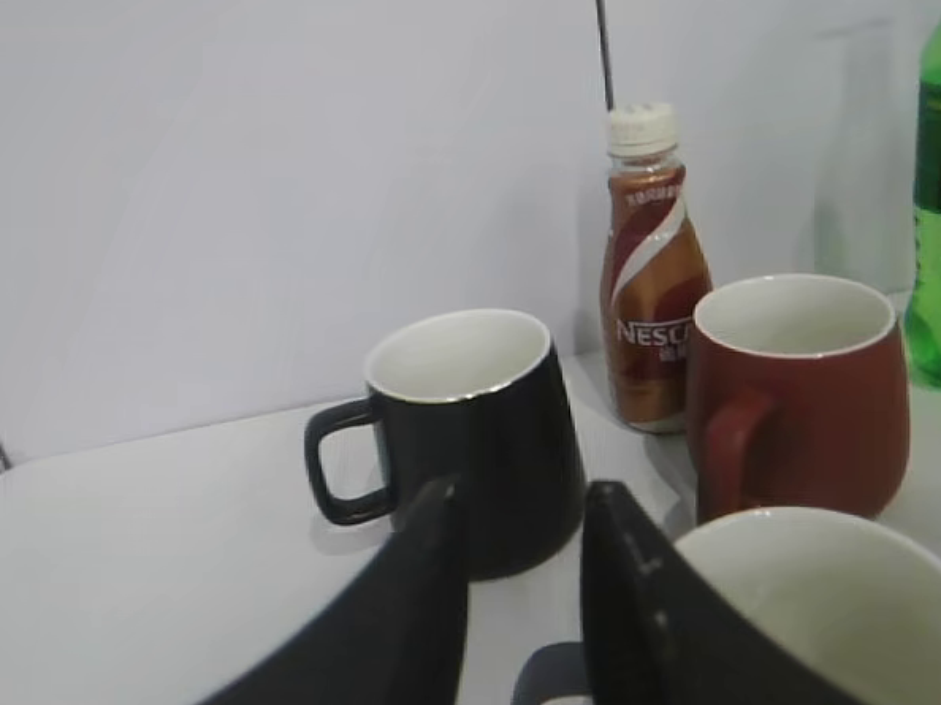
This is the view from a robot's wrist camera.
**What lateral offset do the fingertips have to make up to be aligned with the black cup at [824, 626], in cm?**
Right: 8.1 cm

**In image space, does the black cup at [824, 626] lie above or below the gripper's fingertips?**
Below

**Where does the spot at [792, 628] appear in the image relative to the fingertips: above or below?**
Below

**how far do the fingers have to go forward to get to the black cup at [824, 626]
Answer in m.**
0.064 m

